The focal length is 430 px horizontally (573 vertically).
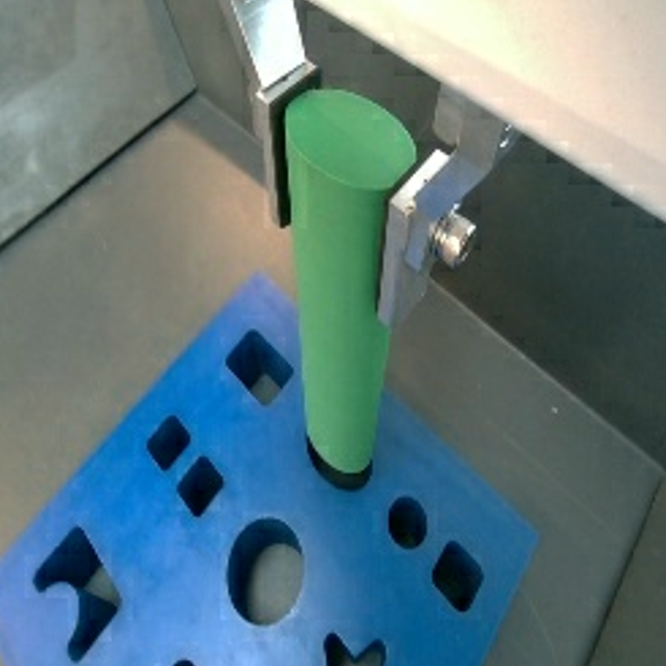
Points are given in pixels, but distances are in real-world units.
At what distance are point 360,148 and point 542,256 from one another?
22.4cm

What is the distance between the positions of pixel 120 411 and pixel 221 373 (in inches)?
4.29

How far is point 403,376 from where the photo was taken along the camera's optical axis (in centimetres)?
34.0

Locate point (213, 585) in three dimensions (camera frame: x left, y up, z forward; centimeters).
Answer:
(6.7, -10.6, 23.3)

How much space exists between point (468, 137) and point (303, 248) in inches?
2.17

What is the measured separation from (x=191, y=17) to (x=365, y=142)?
43.4cm

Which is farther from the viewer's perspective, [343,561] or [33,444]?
[33,444]

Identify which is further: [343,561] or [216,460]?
[216,460]

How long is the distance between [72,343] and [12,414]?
61 mm

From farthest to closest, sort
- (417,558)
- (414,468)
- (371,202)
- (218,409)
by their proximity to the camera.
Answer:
(218,409)
(414,468)
(417,558)
(371,202)

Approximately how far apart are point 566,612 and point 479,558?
8.3cm

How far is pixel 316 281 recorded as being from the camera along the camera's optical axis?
5.45 inches

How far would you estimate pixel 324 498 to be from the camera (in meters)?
0.25

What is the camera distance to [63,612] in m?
0.23

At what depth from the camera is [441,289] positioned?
1.230 feet

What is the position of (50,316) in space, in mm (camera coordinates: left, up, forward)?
(260, 11, 379)

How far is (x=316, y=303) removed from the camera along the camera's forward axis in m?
0.14

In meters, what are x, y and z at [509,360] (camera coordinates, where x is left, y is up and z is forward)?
(-0.141, -0.016, 0.343)

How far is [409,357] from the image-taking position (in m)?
0.35

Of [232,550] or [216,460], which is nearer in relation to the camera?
[232,550]

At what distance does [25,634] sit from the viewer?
0.740 feet

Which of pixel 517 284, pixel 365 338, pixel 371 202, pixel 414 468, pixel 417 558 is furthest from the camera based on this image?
pixel 517 284

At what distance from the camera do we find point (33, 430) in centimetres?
33.2
